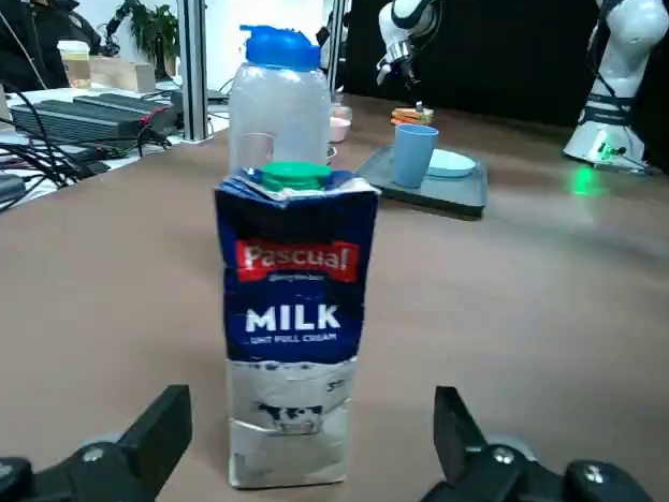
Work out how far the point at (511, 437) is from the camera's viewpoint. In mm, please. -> 316 mm.
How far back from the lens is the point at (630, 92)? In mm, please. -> 1082 mm.
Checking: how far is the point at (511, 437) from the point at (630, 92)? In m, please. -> 1.143 m.
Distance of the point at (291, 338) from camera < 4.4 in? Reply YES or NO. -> NO.
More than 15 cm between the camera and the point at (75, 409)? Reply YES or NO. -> YES.
